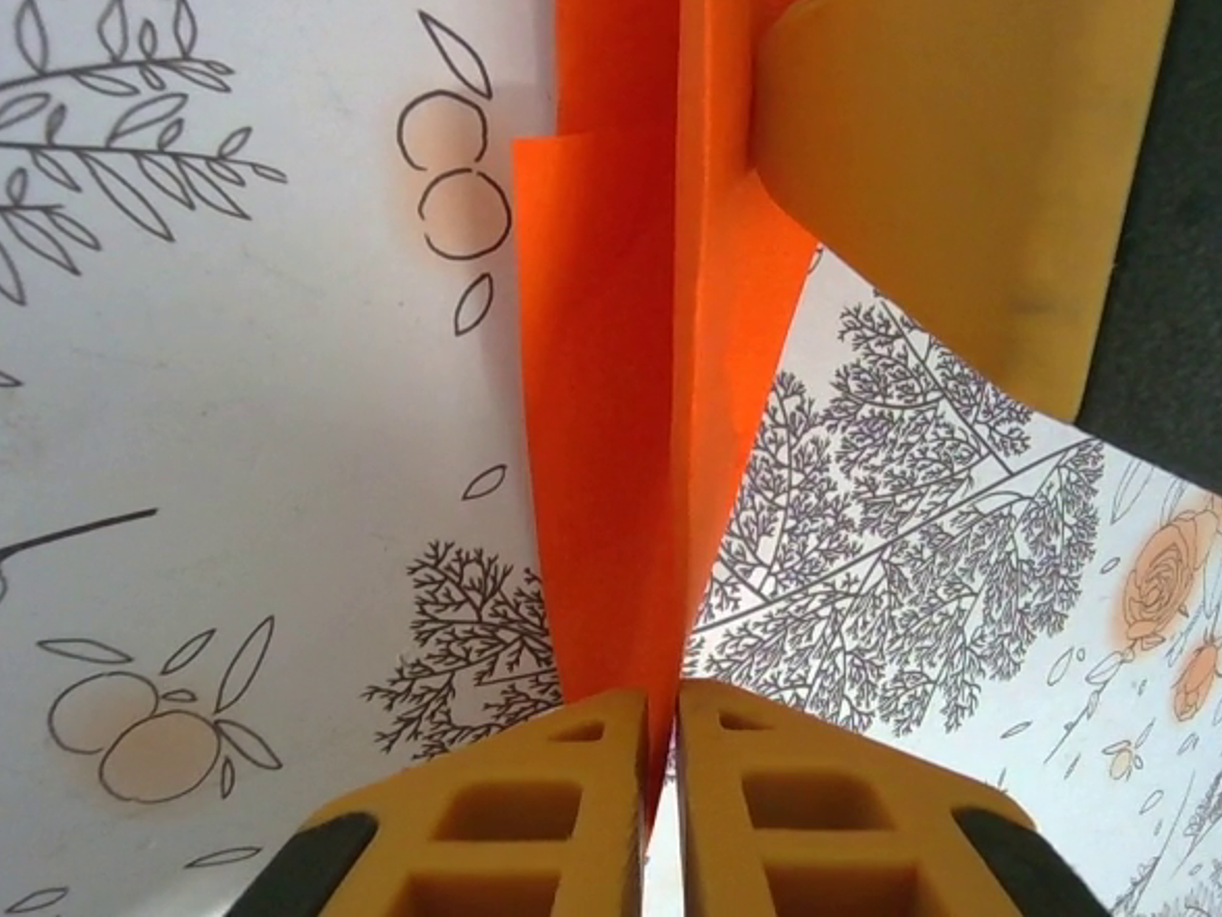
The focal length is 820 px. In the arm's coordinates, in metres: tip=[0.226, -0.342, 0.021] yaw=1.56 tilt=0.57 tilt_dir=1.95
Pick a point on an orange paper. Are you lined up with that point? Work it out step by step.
Orange paper: at (661, 260)
Going straight down, the gripper lands at: (625, 686)
Gap right in the image ≈ 0.006 m
Gap up in the image ≈ 0.051 m
Image right, in the arm's axes = (cos(yaw), sin(yaw)) = (cos(1.56), sin(1.56)) = (0.011, 1.000)
Image up, in the arm's axes = (-sin(yaw), cos(yaw)) = (-1.000, 0.011)
Move = gap right × image right + gap up × image up = 0.006 × (0.011, 1.000) + 0.051 × (-1.000, 0.011) = (-0.051, 0.007) m
Target = tip + move = (0.226, -0.342) + (-0.051, 0.007) = (0.175, -0.335) m
Length of the move = √((-0.051)² + 0.007²) = 0.051 m
Lined up (within 0.02 m)? 0.051 ≥ 0.02, so no
